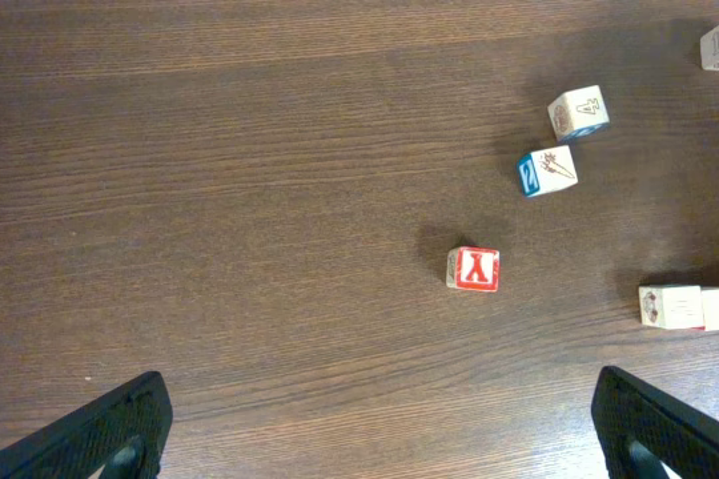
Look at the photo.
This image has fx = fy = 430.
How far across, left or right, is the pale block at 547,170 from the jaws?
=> 12 centimeters right
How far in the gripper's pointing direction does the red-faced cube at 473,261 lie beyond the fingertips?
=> 20 centimeters
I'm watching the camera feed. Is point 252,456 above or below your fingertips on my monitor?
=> below
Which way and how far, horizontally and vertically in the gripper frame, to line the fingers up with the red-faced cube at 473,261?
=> 6 centimeters right; 8 centimeters down
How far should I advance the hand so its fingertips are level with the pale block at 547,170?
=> 24 centimeters
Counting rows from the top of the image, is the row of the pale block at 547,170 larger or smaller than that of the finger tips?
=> smaller
